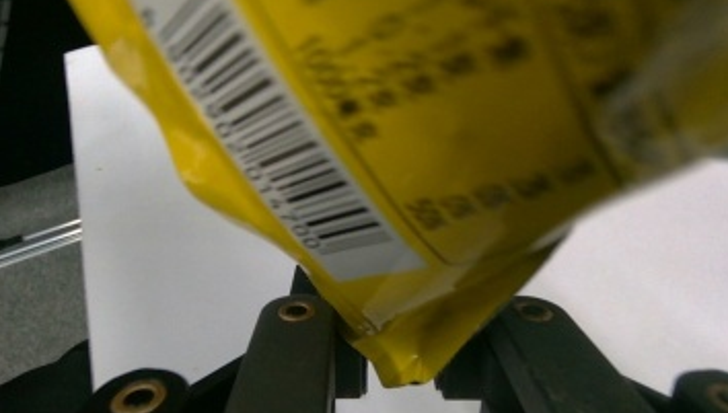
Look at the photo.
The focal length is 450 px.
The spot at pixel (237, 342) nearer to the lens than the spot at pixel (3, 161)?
yep
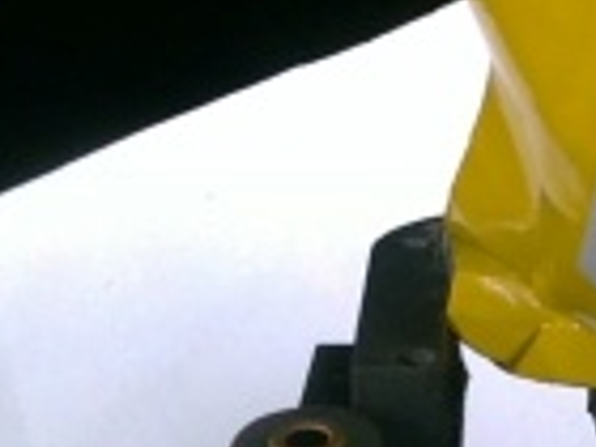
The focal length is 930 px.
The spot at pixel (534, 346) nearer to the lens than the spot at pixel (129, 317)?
yep
